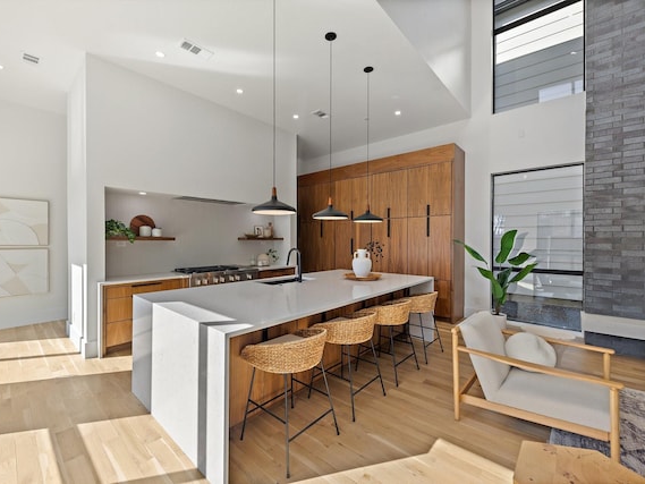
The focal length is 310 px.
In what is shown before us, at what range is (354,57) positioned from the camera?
346cm

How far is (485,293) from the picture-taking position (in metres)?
5.13

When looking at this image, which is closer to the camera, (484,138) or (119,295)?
(119,295)

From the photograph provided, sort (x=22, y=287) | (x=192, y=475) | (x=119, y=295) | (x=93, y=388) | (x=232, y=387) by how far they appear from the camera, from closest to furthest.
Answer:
(x=192, y=475) → (x=232, y=387) → (x=93, y=388) → (x=119, y=295) → (x=22, y=287)

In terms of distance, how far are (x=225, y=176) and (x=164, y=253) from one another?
1478mm

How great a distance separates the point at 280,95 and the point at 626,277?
15.6ft

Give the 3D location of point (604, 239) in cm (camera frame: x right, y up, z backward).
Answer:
(334, 3, -387)

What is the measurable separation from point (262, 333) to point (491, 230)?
432cm

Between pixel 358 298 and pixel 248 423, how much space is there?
1230 millimetres

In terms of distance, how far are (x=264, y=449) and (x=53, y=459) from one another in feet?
4.09

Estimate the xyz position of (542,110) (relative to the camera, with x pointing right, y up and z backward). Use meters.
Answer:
(3.20, 1.92, -4.72)

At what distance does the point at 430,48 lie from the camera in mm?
3677

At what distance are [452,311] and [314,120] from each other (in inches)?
148

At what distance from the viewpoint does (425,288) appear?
397 centimetres

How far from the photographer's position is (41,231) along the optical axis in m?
4.47

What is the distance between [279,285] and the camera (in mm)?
3214

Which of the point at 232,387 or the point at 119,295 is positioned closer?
the point at 232,387

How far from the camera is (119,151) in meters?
3.56

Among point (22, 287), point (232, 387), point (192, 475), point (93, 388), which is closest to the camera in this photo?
point (192, 475)

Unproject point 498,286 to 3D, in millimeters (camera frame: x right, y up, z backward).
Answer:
(2223, -563, -4088)

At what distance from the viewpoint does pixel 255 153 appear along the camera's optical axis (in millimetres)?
5167

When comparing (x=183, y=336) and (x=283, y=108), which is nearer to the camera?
(x=183, y=336)

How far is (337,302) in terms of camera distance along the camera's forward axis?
2407mm
